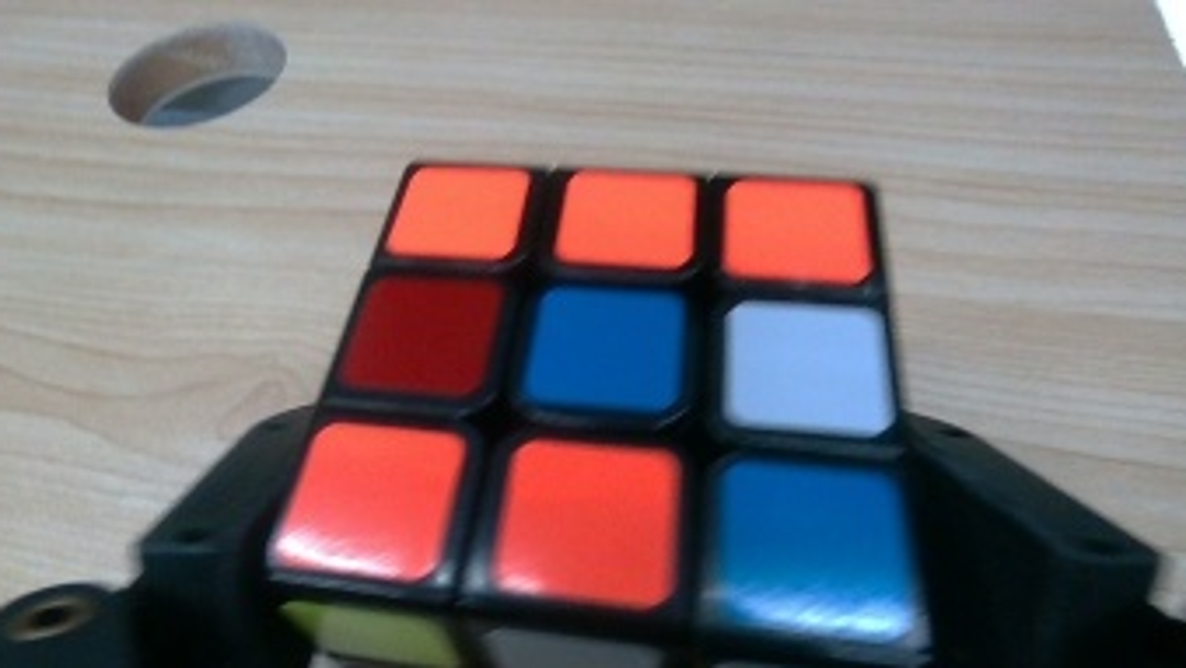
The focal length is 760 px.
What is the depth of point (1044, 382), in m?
0.134
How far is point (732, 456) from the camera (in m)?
0.063
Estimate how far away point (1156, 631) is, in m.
0.061
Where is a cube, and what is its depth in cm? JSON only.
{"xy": [613, 459], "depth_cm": 6.3}
